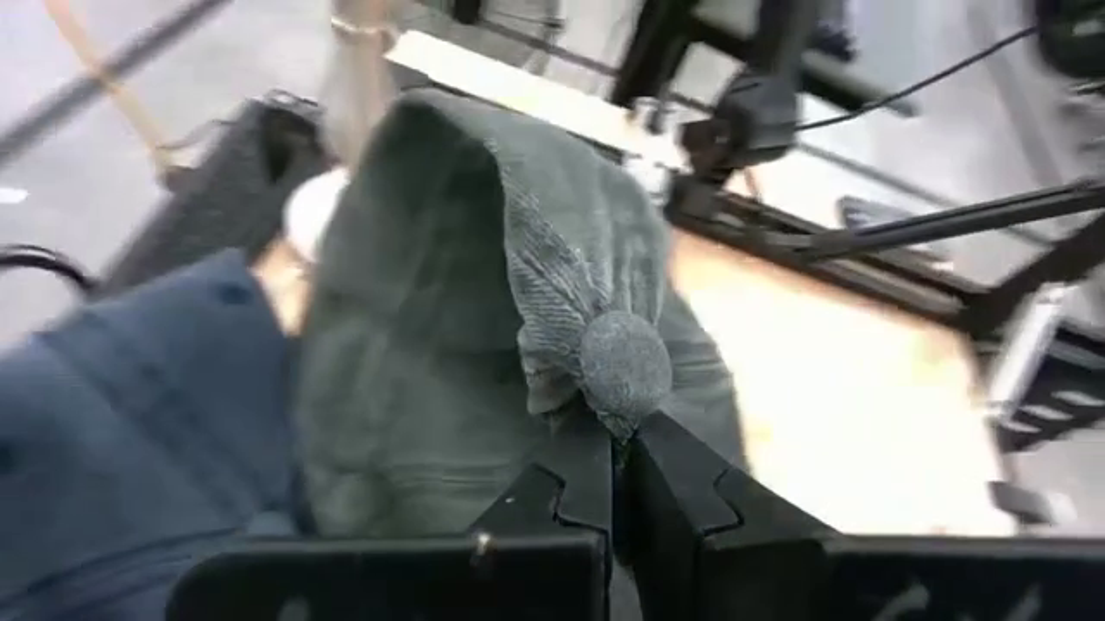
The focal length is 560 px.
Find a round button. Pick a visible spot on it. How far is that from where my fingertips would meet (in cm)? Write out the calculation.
Where the fingertips would meet: pixel (609, 414), depth ≈ 11.0 cm
Round button: pixel (624, 361), depth ≈ 9.3 cm
Ahead = object depth − fingertip depth = 9.3 − 11.0 = -1.7 cm
Right of the fingertips ≈ 0.1 cm
Down from the fingertips ≈ -1.2 cm
Straight-line distance = √(ahead² + right² + down²) = √((-1.7)² + 0.1² + (-1.2)²) = 2.1 cm
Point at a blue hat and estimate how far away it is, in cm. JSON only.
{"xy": [119, 397], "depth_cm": 14.9}
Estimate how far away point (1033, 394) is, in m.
0.689
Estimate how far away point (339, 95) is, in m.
0.370
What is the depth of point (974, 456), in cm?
54.6
